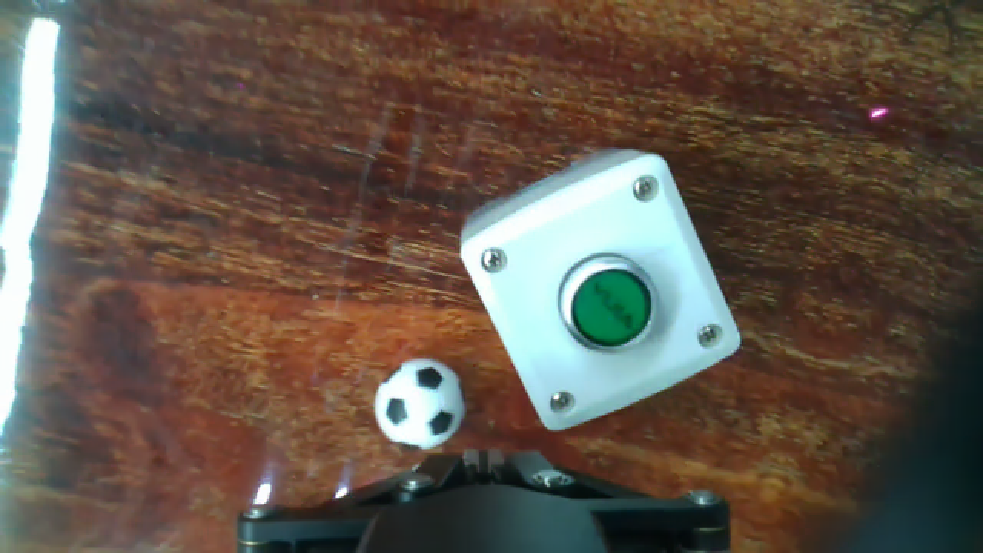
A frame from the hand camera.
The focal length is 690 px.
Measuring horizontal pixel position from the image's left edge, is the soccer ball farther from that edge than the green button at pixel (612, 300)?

no

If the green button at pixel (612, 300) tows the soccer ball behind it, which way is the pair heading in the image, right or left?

right

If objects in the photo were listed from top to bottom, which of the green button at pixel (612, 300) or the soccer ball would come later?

the soccer ball

